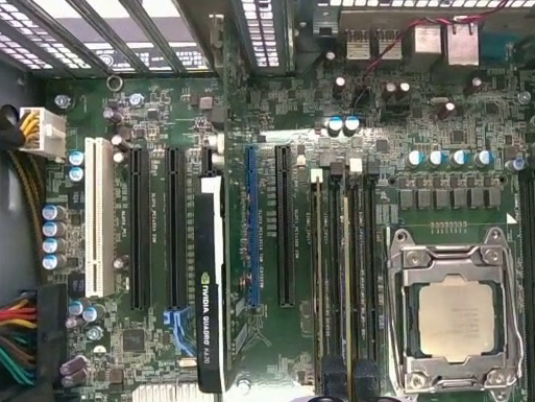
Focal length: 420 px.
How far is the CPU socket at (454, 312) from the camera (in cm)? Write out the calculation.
Actual size ≈ 8.3 cm
Edges: (454, 246), (456, 391)
Apparent size = √((456 - 454)² + (391 - 246)²) = 145 px
Distance from the camera = focal length · actual size / apparent size = 420 · 8.3 / 145 = 24.0 cm
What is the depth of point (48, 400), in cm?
20.0
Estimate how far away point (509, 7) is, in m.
0.211
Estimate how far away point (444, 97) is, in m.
0.242
